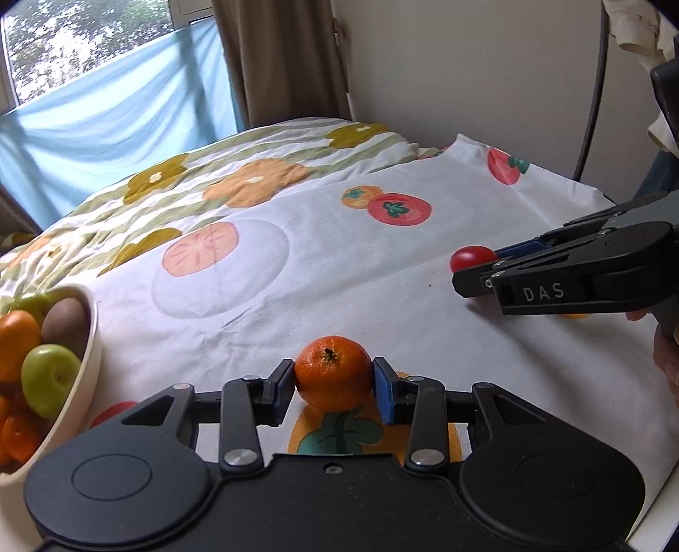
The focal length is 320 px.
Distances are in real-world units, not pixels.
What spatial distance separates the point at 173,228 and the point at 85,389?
60.6 cm

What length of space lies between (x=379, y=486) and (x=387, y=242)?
0.220 metres

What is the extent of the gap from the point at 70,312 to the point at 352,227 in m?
0.256

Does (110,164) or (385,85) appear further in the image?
(110,164)

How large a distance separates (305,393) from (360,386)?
25 millimetres

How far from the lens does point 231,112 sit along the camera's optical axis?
1304 millimetres

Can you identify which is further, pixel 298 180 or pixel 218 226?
pixel 298 180

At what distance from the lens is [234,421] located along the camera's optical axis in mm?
77

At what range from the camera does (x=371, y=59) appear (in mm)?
1012

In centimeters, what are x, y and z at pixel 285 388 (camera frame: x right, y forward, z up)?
(-2.0, 12.1, -3.7)

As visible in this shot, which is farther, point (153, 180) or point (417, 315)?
point (153, 180)

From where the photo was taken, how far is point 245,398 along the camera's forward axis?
0.091 meters

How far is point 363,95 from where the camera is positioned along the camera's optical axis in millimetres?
1193

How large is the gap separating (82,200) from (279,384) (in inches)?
65.53

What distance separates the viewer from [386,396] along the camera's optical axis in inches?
4.34

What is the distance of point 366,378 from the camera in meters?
0.140

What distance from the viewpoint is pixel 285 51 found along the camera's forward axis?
3.533 feet

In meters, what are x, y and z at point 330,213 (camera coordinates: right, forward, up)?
(-0.004, 0.296, 0.078)

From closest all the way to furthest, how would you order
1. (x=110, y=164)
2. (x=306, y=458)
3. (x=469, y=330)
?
(x=306, y=458) < (x=469, y=330) < (x=110, y=164)

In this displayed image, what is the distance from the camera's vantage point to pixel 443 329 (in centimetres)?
18.9

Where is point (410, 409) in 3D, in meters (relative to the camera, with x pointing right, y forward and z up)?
(0.026, 0.102, -0.039)

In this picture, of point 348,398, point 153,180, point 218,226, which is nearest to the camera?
point 348,398

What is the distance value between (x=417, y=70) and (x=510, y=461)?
115.8cm
